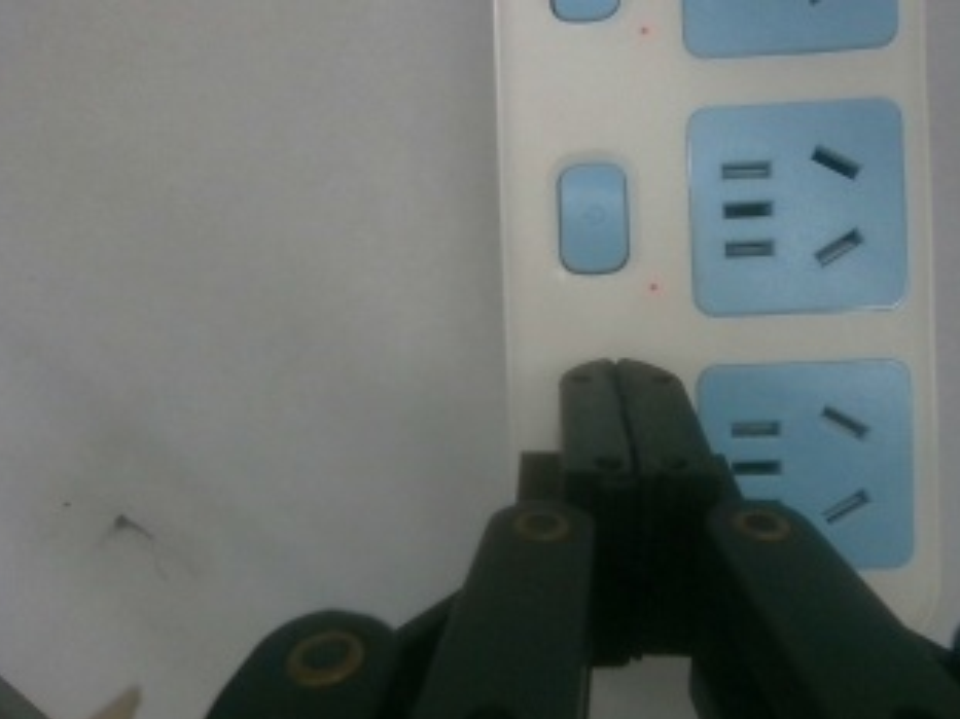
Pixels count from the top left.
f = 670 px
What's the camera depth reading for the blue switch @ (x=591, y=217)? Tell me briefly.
Maybe 10.9 centimetres.

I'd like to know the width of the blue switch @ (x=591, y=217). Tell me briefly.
Maybe 1.1 centimetres.

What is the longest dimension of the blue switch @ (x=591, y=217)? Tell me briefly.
It's about 1.8 centimetres long.

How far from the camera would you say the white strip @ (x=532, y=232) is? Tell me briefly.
I'd estimate 11.1 centimetres.

